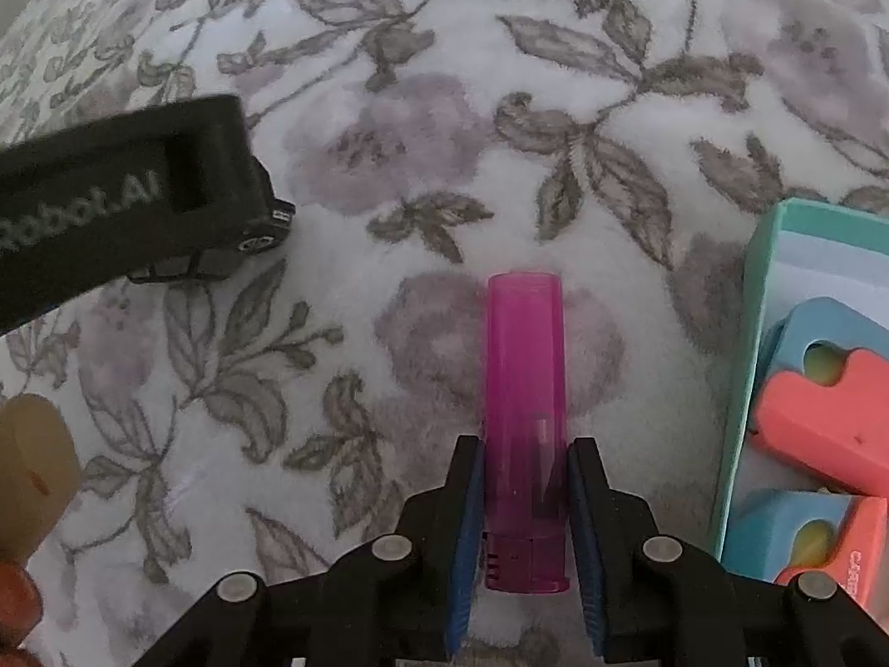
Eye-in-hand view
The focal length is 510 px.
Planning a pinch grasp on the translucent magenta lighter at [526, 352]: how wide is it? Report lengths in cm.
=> 1.9 cm
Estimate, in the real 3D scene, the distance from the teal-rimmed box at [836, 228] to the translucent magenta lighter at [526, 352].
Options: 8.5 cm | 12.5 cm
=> 8.5 cm
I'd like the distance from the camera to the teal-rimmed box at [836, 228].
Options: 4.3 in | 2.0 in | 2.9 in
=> 4.3 in
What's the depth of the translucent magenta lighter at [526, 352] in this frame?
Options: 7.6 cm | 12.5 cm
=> 12.5 cm
